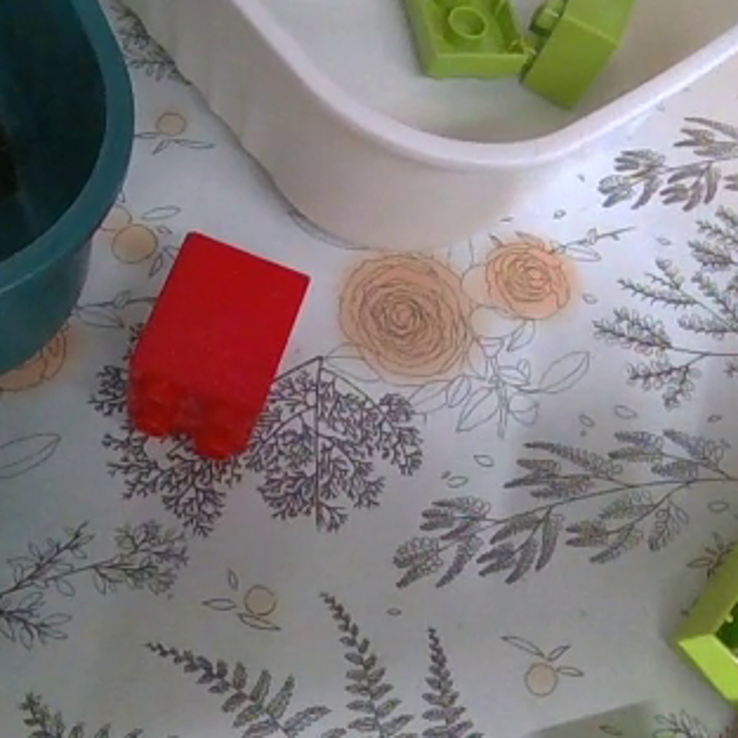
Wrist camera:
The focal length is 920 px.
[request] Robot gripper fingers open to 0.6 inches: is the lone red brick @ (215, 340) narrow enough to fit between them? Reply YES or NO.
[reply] NO
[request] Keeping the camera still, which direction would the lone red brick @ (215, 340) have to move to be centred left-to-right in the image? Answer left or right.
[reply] right
